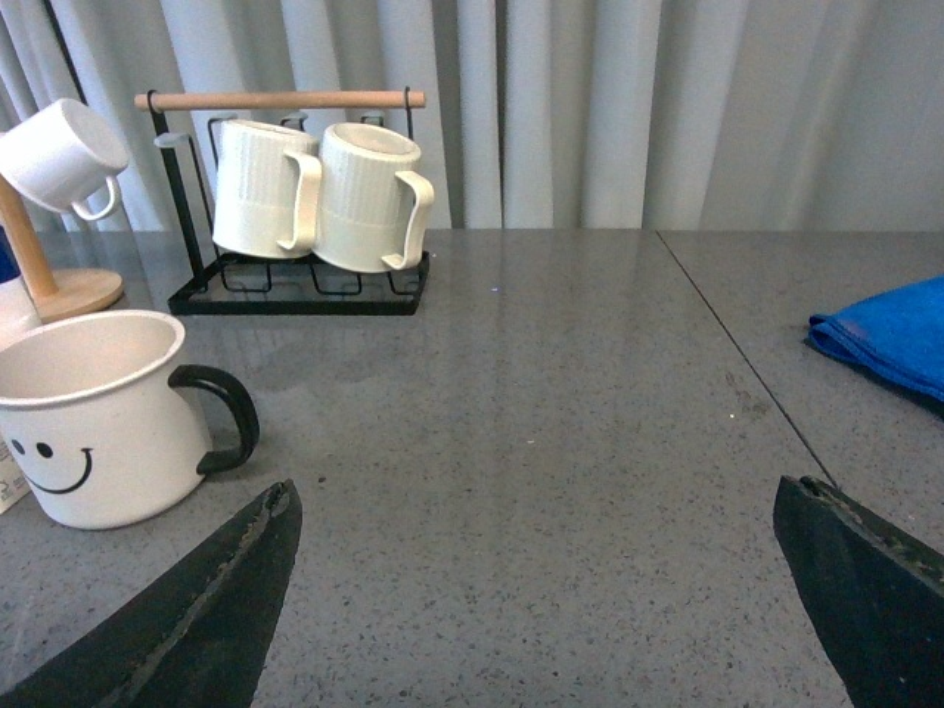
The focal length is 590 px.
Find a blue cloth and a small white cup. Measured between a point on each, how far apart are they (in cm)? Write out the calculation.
Blue cloth: at (890, 332), depth: about 43.7 cm
Small white cup: at (270, 168), depth: about 45.6 cm
Difference across the image: about 48.8 cm
Depth difference = 45.6 - 43.7 = 1.9 cm
Distance = sqrt(difference across the image^2 + depth difference^2) = sqrt(48.8^2 + 1.9^2) = 48.8 cm
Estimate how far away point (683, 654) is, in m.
0.243
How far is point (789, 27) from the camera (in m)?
0.653
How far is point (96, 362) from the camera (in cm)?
33.1
